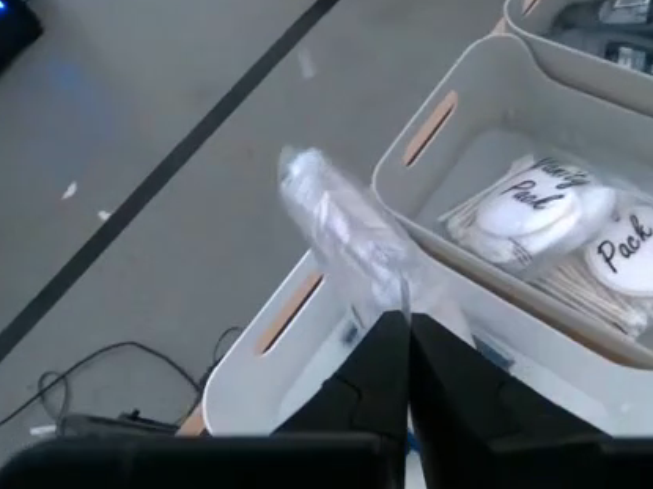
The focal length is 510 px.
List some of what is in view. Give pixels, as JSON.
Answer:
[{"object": "held packet", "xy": [343, 235]}]

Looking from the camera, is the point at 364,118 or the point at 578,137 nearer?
the point at 578,137

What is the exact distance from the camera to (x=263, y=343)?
271mm

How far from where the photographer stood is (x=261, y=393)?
0.943 ft

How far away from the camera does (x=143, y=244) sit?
1432 mm

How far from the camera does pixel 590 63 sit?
278mm

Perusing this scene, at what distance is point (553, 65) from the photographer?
0.296m

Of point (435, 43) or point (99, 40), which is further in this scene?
point (99, 40)

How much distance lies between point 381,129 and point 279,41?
52.5cm

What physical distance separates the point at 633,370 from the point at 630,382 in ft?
0.050

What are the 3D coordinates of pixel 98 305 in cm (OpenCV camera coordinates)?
(-59.6, 16.2, 137.6)

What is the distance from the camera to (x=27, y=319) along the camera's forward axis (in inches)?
55.61

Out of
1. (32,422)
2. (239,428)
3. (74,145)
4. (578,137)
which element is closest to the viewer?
(239,428)

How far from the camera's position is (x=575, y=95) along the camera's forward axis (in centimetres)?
29.9

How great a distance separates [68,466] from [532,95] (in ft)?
1.121

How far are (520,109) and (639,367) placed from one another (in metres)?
0.190

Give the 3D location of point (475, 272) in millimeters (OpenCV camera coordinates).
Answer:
(77, 14, 255)

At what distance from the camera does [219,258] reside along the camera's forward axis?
1354mm
